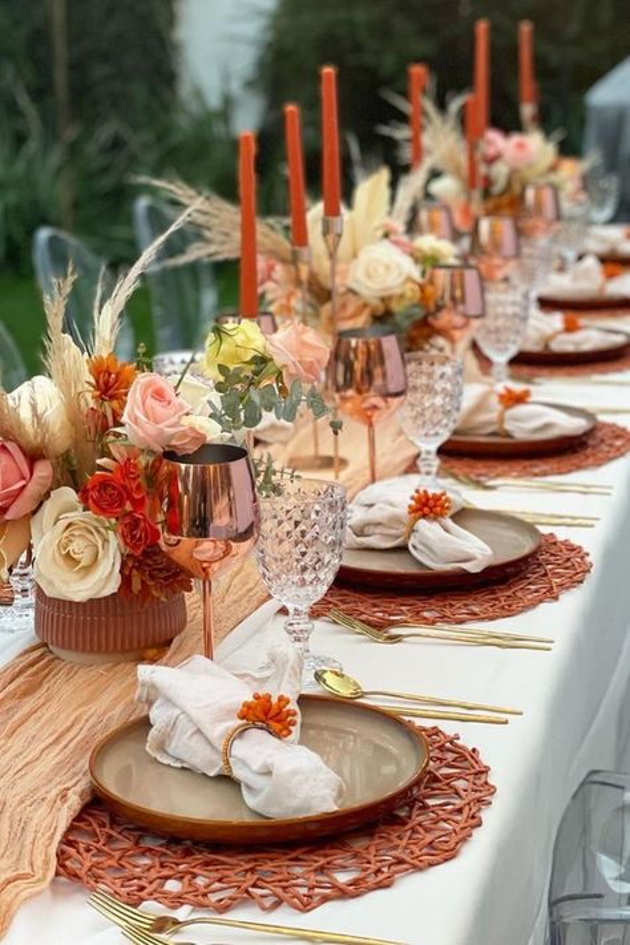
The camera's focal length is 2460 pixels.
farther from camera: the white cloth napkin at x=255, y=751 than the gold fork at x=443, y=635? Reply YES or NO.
NO
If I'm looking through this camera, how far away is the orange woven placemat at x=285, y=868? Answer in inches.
about 75.7 inches
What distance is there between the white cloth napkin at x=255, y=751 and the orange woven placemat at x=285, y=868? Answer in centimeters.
about 11.6 centimeters
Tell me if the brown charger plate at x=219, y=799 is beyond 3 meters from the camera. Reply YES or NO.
NO
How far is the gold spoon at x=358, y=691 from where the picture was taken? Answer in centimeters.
about 225.3 centimeters
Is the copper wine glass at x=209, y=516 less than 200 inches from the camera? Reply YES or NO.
YES
